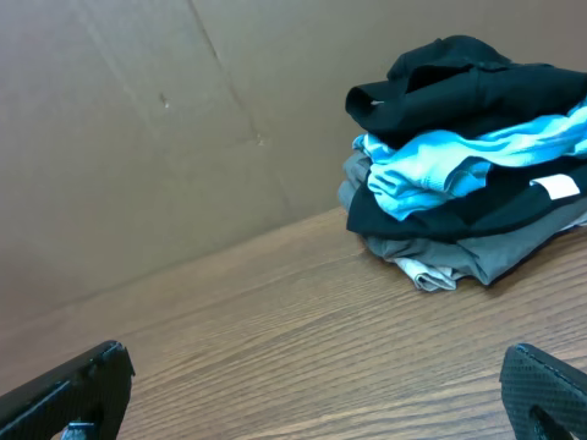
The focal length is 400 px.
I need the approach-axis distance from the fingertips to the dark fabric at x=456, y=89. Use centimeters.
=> 30.6 cm.
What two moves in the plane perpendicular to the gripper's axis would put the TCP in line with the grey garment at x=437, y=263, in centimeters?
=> Right: 11.2 cm, down: 12.0 cm.
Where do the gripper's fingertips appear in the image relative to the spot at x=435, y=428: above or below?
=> Above.
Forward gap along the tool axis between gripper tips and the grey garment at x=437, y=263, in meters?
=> 0.248 m.
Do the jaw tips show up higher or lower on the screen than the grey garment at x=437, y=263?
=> Lower.
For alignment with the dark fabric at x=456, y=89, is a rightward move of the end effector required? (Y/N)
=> Y.
